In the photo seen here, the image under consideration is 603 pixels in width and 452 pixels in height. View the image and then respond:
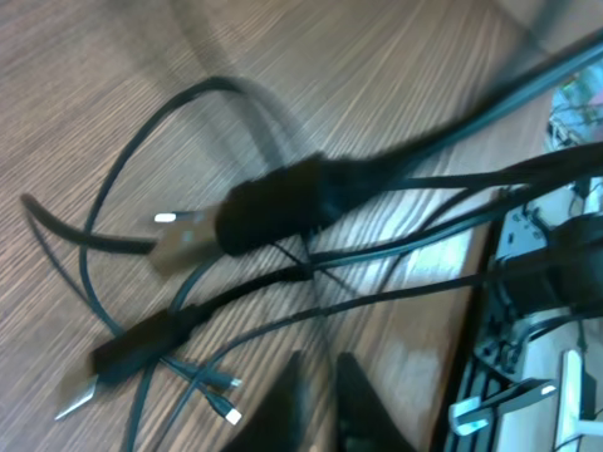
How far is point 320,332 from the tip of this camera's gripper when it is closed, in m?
0.263

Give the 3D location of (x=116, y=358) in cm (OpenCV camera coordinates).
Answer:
(-12.3, 8.8, 27.8)

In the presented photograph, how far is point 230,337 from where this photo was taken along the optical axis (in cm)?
32.0

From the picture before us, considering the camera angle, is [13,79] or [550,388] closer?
[13,79]

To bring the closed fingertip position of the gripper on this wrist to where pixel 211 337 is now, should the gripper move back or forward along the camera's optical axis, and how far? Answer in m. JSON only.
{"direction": "forward", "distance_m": 0.219}

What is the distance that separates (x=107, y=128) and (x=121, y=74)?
0.055 metres

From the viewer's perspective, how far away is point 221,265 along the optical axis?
13.18 inches

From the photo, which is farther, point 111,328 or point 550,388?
point 550,388

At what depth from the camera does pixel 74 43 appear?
1.149 ft

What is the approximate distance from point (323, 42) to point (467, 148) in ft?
0.749

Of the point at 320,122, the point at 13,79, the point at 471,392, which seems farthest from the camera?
the point at 320,122

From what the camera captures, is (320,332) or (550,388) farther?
(550,388)

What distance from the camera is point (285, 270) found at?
35.8cm

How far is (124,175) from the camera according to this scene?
0.330 meters

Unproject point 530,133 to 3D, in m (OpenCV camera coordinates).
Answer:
(0.350, -0.141, 0.598)

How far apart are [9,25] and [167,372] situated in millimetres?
297

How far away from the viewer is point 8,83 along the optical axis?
319mm

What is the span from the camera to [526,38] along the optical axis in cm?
69.8

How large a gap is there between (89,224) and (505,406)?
38.9cm

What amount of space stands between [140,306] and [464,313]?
318 millimetres

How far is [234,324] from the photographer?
1.065 ft

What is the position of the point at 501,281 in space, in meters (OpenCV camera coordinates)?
(0.211, 0.059, 0.414)

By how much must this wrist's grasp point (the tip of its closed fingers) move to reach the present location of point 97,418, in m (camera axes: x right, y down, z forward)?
(-0.137, 0.090, 0.174)

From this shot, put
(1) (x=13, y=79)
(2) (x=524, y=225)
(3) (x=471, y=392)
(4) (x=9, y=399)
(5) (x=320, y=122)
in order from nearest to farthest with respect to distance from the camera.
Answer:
(4) (x=9, y=399)
(1) (x=13, y=79)
(3) (x=471, y=392)
(5) (x=320, y=122)
(2) (x=524, y=225)

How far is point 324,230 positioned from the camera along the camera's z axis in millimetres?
388

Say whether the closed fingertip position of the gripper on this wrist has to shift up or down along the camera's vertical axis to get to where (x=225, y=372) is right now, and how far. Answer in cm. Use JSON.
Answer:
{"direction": "down", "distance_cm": 7.6}

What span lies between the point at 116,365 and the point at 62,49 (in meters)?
0.257
